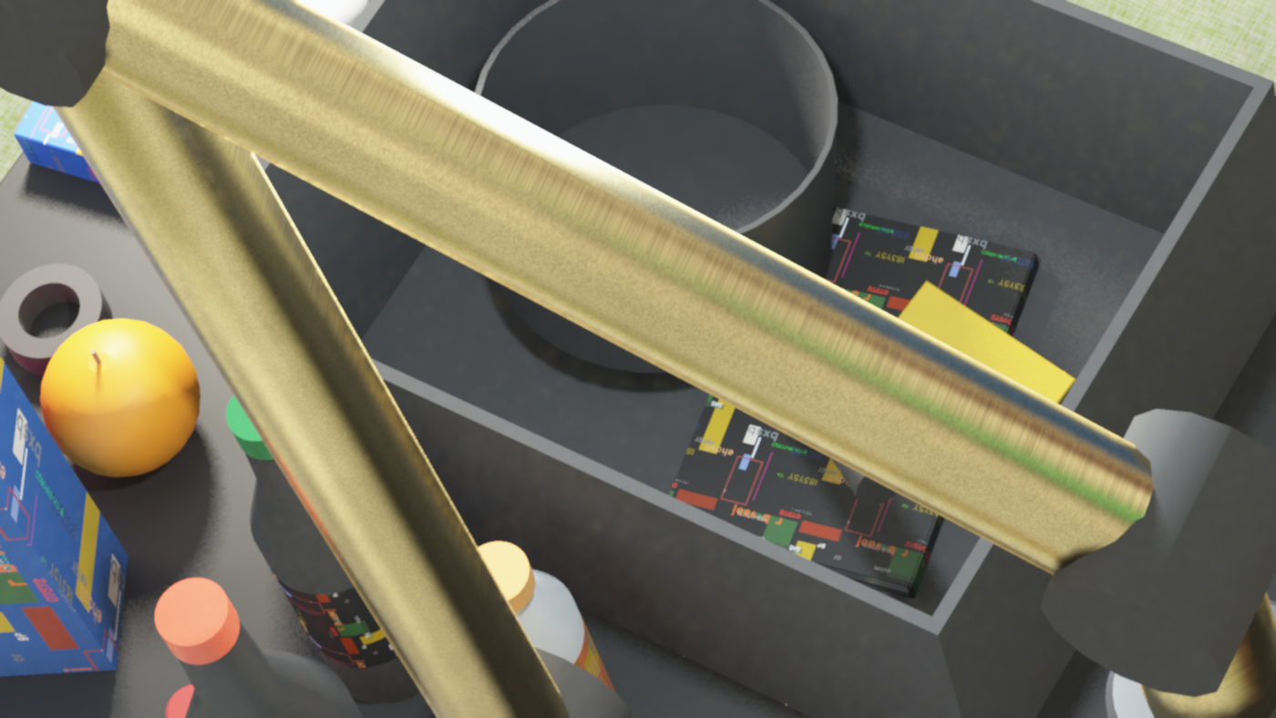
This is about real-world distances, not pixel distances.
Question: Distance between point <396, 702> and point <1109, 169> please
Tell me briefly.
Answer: I get 0.4 meters.

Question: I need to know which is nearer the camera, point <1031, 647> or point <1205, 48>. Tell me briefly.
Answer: It looks like point <1031, 647> is nearer.

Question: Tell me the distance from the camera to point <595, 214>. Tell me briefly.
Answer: Roughly 1.3 meters.

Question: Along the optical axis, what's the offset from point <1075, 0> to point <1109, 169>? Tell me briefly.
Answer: Roughly -1.3 meters.

